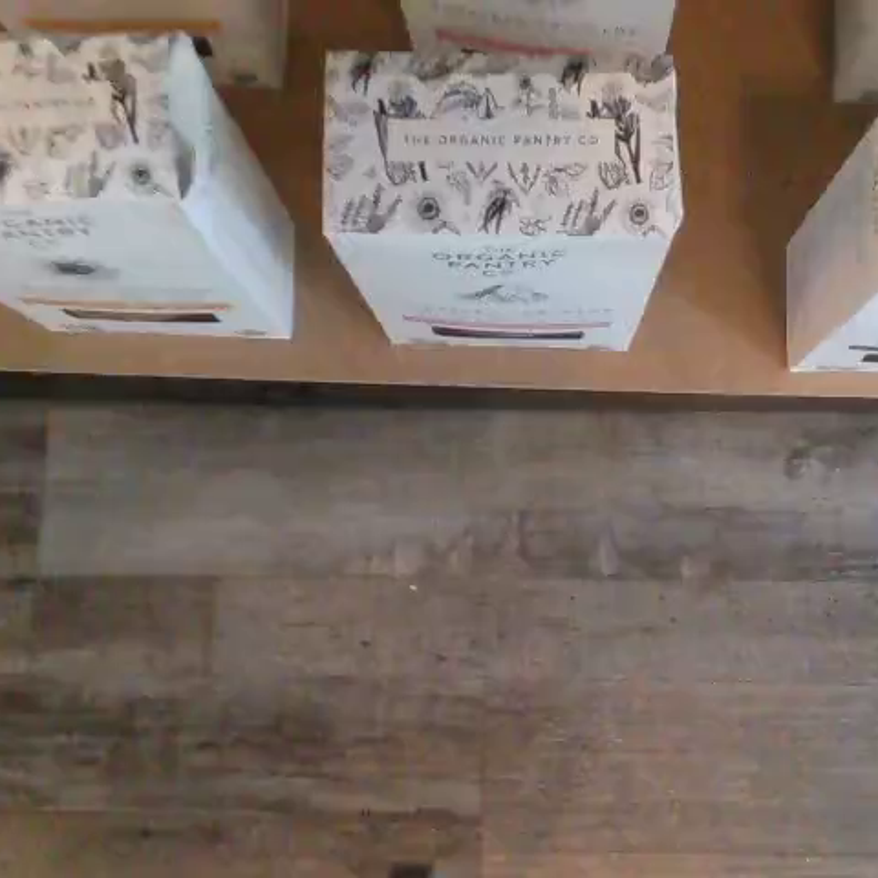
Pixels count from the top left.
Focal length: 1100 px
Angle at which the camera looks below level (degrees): 80
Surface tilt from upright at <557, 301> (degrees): 0
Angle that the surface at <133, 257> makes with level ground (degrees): 89
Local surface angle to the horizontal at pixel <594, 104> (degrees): 4
